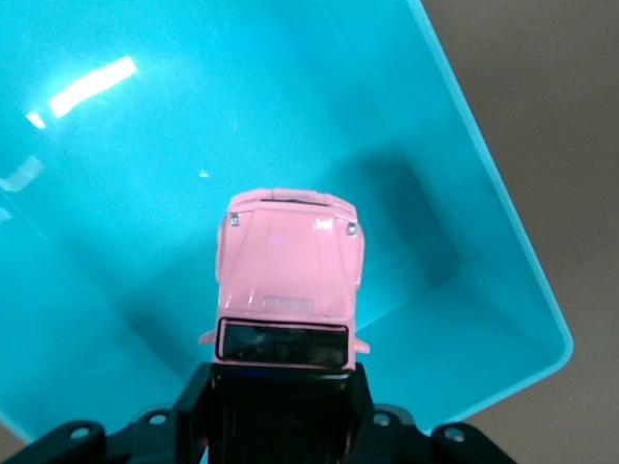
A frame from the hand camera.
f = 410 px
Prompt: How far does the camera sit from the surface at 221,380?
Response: I'd say 12.9 cm.

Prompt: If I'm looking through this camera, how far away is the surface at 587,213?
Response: Estimated at 28.2 cm.

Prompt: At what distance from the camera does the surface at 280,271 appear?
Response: The camera is 14.1 cm from the surface at 280,271.

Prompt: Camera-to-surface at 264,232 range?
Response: That's 14.2 cm.

